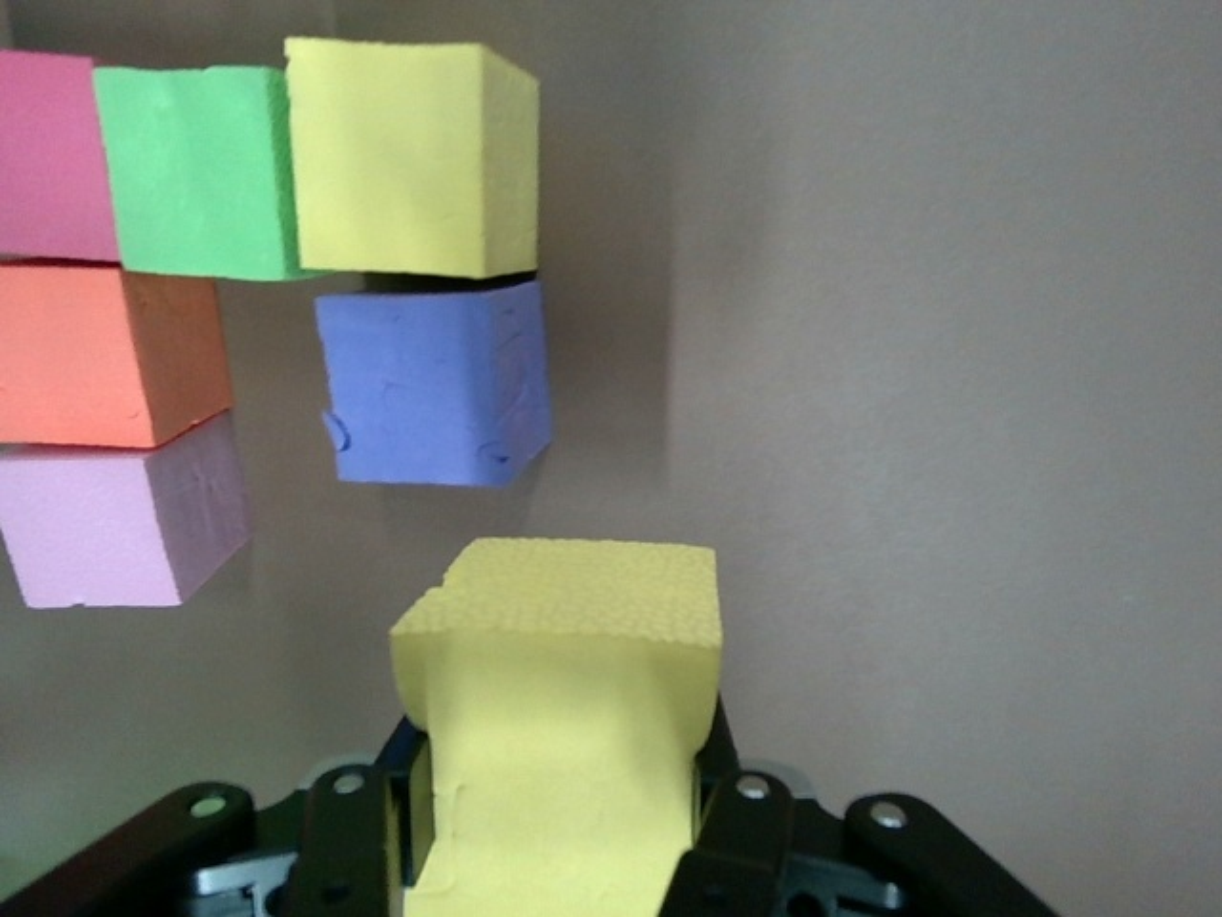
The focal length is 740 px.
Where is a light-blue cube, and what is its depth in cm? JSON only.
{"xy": [440, 373], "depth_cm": 23.0}
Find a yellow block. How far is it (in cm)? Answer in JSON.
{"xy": [413, 134], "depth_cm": 20.7}
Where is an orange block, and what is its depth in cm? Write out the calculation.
Pixel: (111, 352)
Endpoints: (116, 266), (116, 446)
Span in pixels = 446 − 266 = 180 px
Actual span ≈ 6.1 cm
Distance = focal length × actual span ÷ span in pixels = 740 × 6.1 ÷ 180 = 25.1 cm
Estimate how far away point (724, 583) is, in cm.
30.0
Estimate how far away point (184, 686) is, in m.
0.366
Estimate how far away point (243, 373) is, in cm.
30.6
